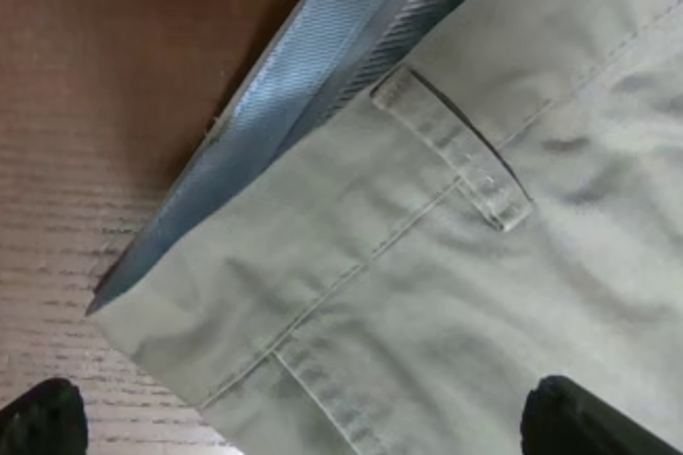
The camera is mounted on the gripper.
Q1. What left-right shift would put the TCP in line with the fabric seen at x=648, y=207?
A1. Right: 9.2 cm.

